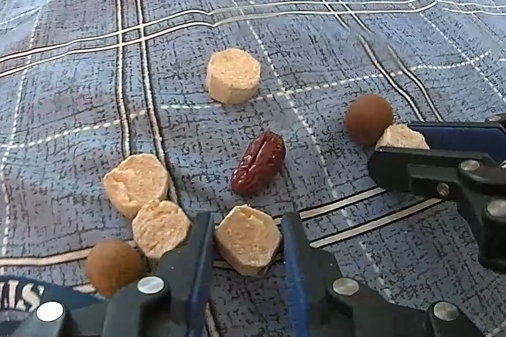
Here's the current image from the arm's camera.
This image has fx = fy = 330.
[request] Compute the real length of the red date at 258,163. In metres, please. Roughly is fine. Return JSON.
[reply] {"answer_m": 0.03}
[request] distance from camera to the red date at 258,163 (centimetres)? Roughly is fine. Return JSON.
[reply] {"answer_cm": 13}
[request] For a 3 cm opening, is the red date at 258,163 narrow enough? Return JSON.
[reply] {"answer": true}
